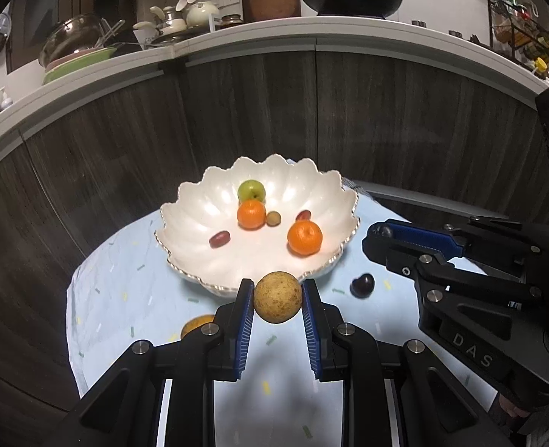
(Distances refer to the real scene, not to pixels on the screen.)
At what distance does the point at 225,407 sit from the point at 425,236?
0.759 ft

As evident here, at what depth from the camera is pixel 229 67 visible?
45.6 centimetres

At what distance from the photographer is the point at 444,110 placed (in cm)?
34.0

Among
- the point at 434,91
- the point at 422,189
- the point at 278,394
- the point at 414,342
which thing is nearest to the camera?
the point at 414,342

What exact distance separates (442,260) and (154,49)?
648 millimetres

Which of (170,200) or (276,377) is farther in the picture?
(170,200)

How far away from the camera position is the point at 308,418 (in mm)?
161

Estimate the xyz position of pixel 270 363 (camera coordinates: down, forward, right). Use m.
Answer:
(0.146, 0.212, -0.004)

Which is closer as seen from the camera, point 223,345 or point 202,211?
point 223,345

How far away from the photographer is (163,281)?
300 mm

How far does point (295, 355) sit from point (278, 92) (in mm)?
499

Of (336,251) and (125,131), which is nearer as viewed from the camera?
(336,251)

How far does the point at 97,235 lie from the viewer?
40.5 cm

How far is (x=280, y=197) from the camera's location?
0.411 m

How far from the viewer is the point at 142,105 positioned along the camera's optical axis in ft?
1.451

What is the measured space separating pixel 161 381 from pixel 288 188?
37.5cm

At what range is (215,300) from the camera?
0.276m

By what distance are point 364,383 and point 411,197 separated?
561 millimetres

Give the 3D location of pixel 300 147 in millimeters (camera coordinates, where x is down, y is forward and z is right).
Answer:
(-184, 538, 62)

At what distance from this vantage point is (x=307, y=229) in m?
0.298

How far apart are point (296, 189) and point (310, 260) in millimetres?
149

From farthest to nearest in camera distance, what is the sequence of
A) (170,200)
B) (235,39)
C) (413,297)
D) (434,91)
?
(170,200)
(235,39)
(434,91)
(413,297)

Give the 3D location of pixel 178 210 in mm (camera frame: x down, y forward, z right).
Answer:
(-20, 344, -151)
